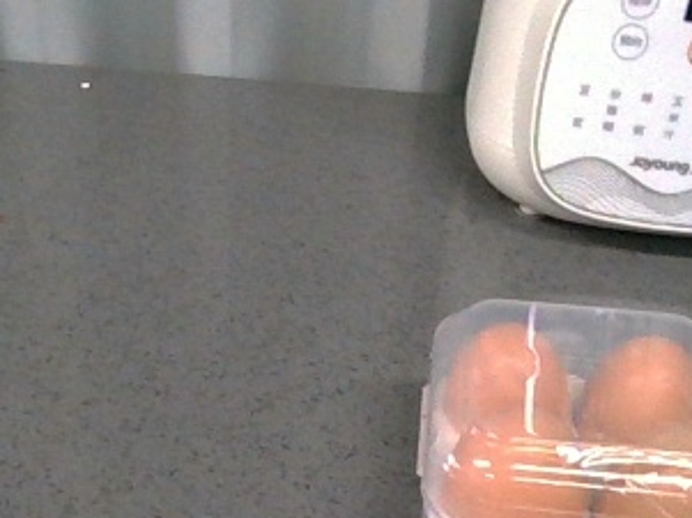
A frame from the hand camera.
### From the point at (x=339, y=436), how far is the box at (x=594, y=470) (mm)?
around 116 mm

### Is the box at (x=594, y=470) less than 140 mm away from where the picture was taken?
no

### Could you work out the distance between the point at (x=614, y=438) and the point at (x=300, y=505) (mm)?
around 108 mm

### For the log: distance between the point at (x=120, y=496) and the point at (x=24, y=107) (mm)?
around 438 mm

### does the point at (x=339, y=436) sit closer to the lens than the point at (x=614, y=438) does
no

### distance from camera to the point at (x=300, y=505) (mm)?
around 310 mm

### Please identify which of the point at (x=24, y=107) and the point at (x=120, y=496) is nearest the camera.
the point at (x=120, y=496)

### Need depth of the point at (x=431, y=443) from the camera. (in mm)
around 284 mm

